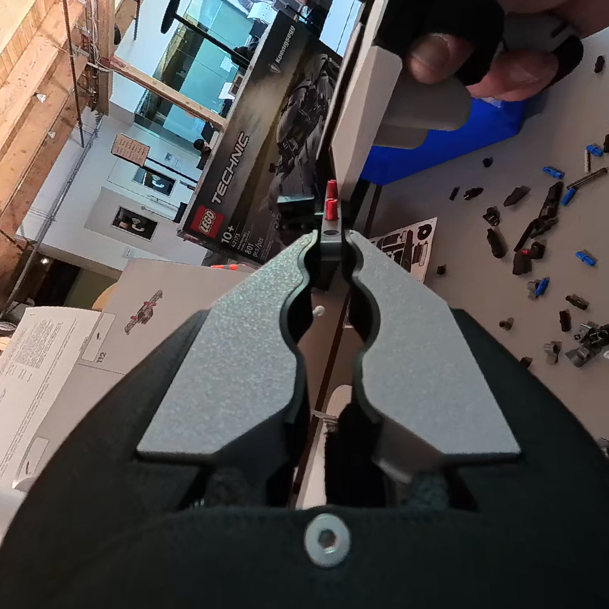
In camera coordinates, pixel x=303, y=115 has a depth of 60.8 centimetres.
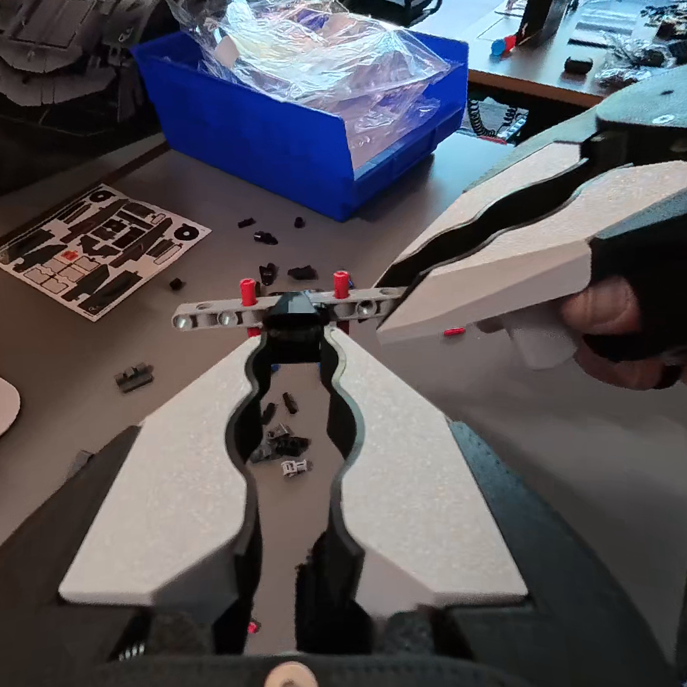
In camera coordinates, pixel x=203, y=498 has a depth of 7.3 centimetres.
